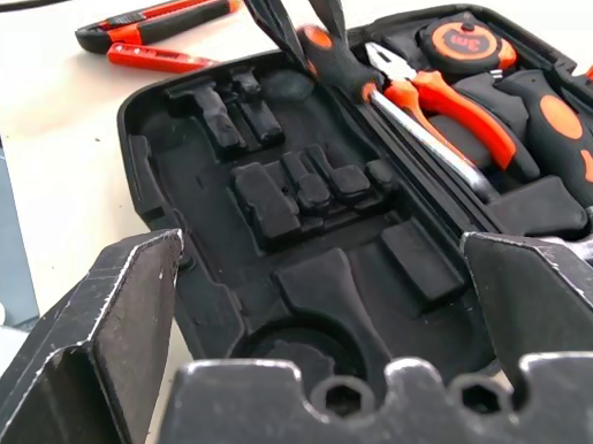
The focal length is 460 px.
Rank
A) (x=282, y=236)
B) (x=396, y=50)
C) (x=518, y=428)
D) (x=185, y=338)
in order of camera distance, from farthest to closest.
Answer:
(x=396, y=50)
(x=282, y=236)
(x=185, y=338)
(x=518, y=428)

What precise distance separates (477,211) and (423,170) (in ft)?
0.121

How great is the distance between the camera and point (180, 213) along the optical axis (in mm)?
245

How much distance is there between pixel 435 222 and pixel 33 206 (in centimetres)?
24.0

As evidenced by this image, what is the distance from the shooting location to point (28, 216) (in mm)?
277

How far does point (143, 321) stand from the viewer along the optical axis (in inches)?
2.91

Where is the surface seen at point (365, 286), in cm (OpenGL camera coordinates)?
(3.4, -3.2, -22.6)

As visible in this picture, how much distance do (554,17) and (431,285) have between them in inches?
13.64

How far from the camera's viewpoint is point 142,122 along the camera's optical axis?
11.67 inches

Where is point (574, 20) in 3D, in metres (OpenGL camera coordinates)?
(0.255, 0.186, -0.422)

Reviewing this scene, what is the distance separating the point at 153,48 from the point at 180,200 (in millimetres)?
162

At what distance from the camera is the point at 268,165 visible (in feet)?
0.889

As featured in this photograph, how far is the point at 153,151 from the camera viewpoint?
0.289 meters

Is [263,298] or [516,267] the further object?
[263,298]

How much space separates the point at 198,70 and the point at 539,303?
10.90 inches

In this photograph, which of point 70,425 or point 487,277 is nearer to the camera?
point 70,425

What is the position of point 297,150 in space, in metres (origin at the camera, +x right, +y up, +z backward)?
(0.001, 0.045, -0.288)

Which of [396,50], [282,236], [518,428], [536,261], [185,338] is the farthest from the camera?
[396,50]

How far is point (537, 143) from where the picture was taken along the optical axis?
26.8 centimetres

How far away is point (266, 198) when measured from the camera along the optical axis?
246 millimetres

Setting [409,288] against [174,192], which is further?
[174,192]

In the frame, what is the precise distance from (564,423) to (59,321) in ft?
0.201

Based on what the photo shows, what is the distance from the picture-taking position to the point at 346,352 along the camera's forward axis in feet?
0.648
